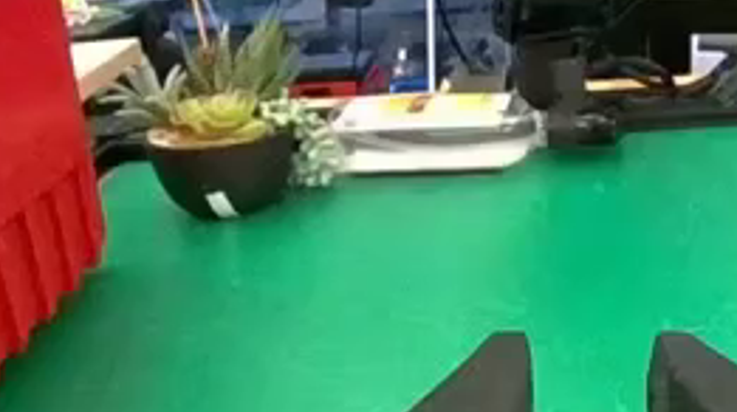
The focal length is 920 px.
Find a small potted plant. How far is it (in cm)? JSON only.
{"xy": [238, 142], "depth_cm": 61.3}
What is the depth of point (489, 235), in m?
0.576
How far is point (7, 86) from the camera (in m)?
0.435
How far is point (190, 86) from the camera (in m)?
0.640
